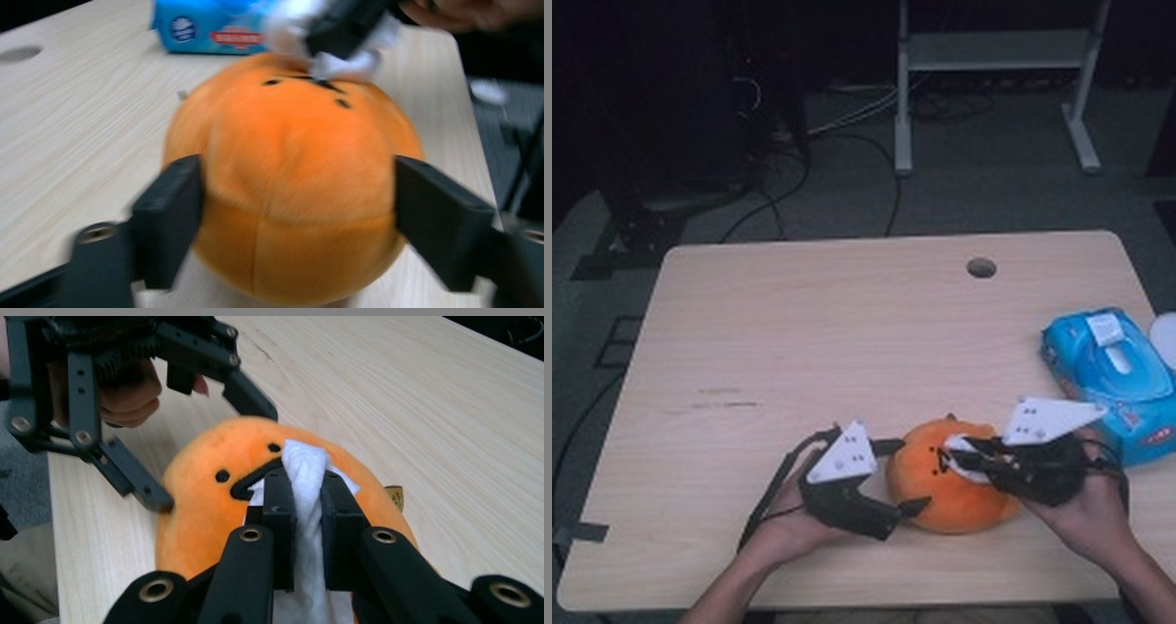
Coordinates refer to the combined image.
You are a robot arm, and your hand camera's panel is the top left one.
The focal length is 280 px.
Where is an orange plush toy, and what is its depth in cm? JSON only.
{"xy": [295, 180], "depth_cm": 7.4}
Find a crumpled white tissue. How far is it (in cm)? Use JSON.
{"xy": [289, 28], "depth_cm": 10.5}
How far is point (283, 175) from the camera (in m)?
0.075
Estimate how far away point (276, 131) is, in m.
0.079
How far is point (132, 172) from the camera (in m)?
0.204
